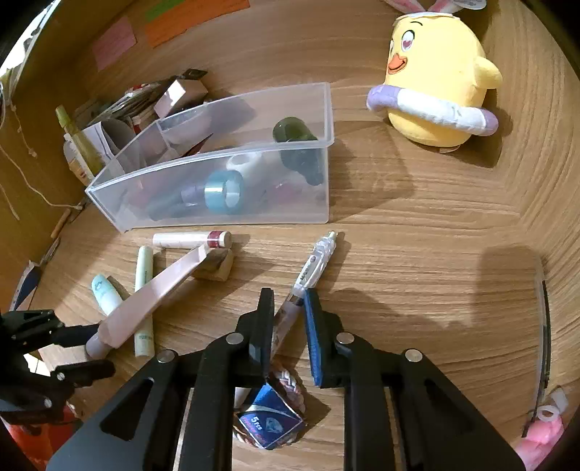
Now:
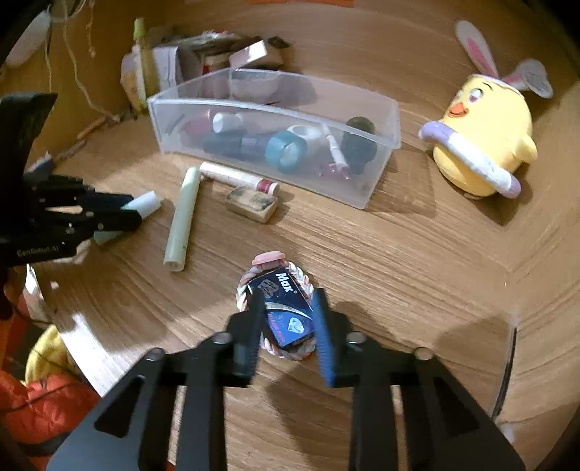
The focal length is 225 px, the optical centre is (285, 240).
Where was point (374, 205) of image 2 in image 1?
[339, 211]
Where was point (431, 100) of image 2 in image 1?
[369, 65]
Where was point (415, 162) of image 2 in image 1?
[375, 138]
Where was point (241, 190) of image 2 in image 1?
[194, 253]
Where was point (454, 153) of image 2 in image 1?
[410, 112]
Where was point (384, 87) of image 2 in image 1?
[314, 73]
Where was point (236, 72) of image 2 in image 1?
[164, 121]
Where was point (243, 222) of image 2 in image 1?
[205, 286]
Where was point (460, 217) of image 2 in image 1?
[444, 180]
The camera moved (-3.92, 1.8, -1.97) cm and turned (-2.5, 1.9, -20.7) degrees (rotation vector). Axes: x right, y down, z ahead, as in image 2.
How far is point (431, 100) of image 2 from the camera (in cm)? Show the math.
In image 1: (369, 65)
Lens distortion: too large to triangulate
Depth: about 26.3 cm
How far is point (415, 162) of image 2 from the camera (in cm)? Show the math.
In image 1: (375, 138)
Lens distortion: too large to triangulate
Depth: about 26.8 cm
